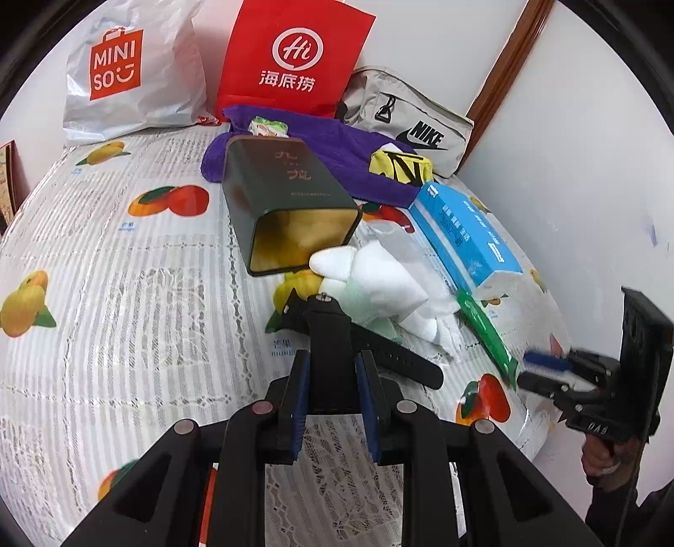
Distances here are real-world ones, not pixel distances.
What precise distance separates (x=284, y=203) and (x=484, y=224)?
0.833ft

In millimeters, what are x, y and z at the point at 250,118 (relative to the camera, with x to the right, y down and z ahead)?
(-130, -276, 330)

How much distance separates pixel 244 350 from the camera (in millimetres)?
149

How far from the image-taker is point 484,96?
1.729 ft

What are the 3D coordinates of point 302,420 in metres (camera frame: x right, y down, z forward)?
(-0.010, 0.044, 0.080)

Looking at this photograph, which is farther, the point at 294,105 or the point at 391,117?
the point at 391,117

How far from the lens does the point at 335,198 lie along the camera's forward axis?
17.3 cm

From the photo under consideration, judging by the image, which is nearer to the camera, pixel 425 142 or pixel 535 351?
pixel 535 351

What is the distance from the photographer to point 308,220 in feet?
0.53

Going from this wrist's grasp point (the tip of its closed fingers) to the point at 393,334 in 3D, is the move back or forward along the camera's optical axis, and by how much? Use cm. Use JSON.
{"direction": "forward", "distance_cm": 5.7}

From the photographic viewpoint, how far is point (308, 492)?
0.362 ft

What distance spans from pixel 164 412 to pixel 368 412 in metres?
0.11

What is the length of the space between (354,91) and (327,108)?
0.09 metres

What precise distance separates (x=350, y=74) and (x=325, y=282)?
0.42m

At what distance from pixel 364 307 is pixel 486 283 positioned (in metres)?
0.16

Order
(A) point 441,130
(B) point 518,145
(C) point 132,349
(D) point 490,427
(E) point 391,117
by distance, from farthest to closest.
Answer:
(B) point 518,145, (A) point 441,130, (E) point 391,117, (C) point 132,349, (D) point 490,427

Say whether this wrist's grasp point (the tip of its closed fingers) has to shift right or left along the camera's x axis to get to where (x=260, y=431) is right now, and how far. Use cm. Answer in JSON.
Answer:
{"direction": "left", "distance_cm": 2.1}

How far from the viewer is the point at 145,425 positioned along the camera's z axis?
0.10 metres

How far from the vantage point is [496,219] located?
52.9cm

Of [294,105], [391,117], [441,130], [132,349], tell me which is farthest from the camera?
[441,130]

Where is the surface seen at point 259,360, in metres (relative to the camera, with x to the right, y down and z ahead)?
(-0.044, 0.041, 0.149)

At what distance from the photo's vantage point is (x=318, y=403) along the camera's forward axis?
0.329 ft

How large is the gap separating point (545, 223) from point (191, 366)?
808 mm

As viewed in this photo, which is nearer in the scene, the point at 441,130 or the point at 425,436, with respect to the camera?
the point at 425,436

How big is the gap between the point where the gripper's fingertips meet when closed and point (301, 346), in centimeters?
4.0

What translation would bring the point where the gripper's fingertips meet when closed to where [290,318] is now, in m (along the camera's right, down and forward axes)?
(-0.026, -0.018, 0.027)

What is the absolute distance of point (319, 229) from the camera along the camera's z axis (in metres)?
0.18
